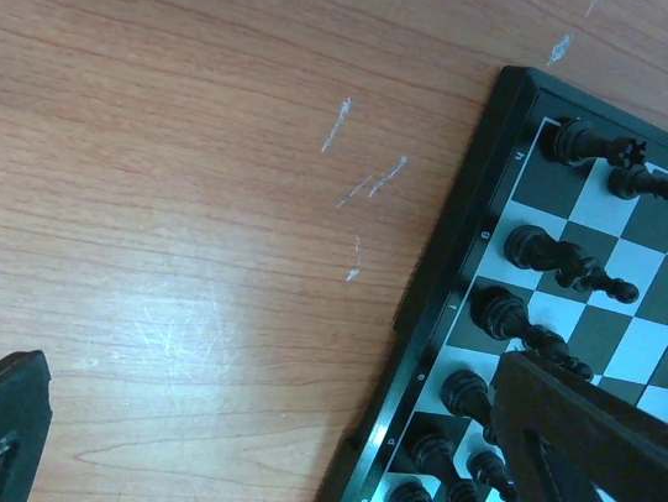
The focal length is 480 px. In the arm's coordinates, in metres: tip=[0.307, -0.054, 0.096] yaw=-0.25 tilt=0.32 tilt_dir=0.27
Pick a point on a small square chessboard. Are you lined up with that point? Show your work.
Small square chessboard: pixel (513, 183)
Spot straight below the gripper: (206, 242)
Error right in the picture ≈ 0.113 m
Error up in the picture ≈ 0.018 m
Picture right, in the arm's axes = (cos(yaw), sin(yaw)) = (cos(-0.25), sin(-0.25)) = (0.969, -0.247)
Picture up, in the arm's axes = (-sin(yaw), cos(yaw)) = (0.247, 0.969)
Move = error right * picture right + error up * picture up = 0.113 * (0.969, -0.247) + 0.018 * (0.247, 0.969) = (0.114, -0.010) m
New position = tip + move = (0.307, -0.054) + (0.114, -0.010) = (0.421, -0.064) m
Length of the move = sqrt(0.114^2 + (-0.010)^2) = 0.114 m
Lined up (within 0.02 m)? 0.114 >= 0.02, so no
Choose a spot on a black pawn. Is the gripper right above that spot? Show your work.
Black pawn: pixel (463, 391)
Spot straight below the gripper: (206, 242)
Error right in the picture ≈ 0.099 m
Error up in the picture ≈ -0.067 m
Picture right, in the arm's axes = (cos(yaw), sin(yaw)) = (cos(-0.25), sin(-0.25)) = (0.969, -0.247)
Picture up, in the arm's axes = (-sin(yaw), cos(yaw)) = (0.247, 0.969)
Move = error right * picture right + error up * picture up = 0.099 * (0.969, -0.247) + (-0.067) * (0.247, 0.969) = (0.079, -0.089) m
New position = tip + move = (0.307, -0.054) + (0.079, -0.089) = (0.386, -0.143) m
Length of the move = sqrt(0.079^2 + (-0.089)^2) = 0.119 m
Lined up (within 0.02 m)? 0.119 >= 0.02, so no
